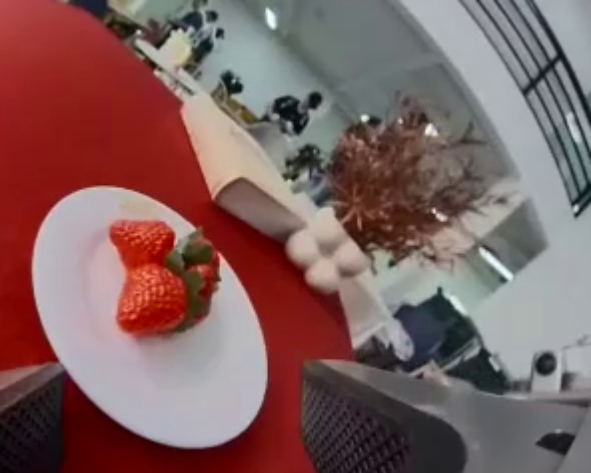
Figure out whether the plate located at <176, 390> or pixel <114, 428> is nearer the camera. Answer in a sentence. When pixel <114, 428> and the plate located at <176, 390> are compared by distance to the camera, the closer is pixel <114, 428>.
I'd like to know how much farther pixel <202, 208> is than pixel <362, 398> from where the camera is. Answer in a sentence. Along the optical axis, pixel <202, 208> is offset behind pixel <362, 398> by 213mm.
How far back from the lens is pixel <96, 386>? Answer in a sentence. Seen from the camera, pixel <96, 386> lies at a depth of 86mm.
